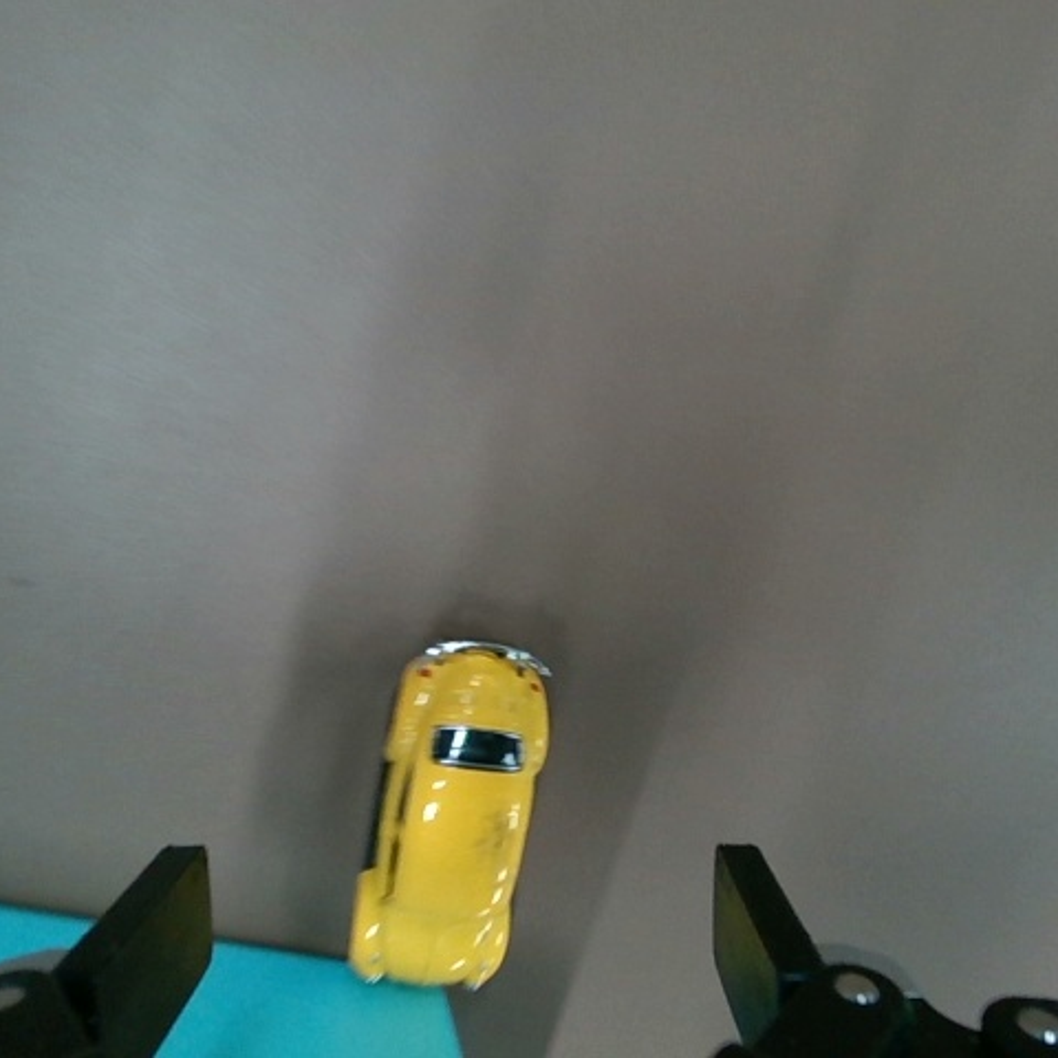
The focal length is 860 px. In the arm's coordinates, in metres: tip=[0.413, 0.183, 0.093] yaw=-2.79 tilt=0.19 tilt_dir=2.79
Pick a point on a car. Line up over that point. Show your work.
Car: at (470, 726)
Spot straight below the gripper: (444, 727)
Offset right in the image ~ 0.007 m
Offset up in the image ~ 0.001 m
Image right, in the arm's axes = (cos(yaw), sin(yaw)) = (cos(-2.79), sin(-2.79)) = (-0.939, -0.344)
Image up, in the arm's axes = (-sin(yaw), cos(yaw)) = (0.344, -0.939)
Move = offset right * image right + offset up * image up = 0.007 * (-0.939, -0.344) + 0.001 * (0.344, -0.939) = (-0.006, -0.003) m
Target = tip + move = (0.413, 0.183) + (-0.006, -0.003) = (0.407, 0.180) m
Length of the move = sqrt((-0.006)**2 + (-0.003)**2) = 0.007 m
Lined up already (within 0.02 m)? 0.007 < 0.02, so yes
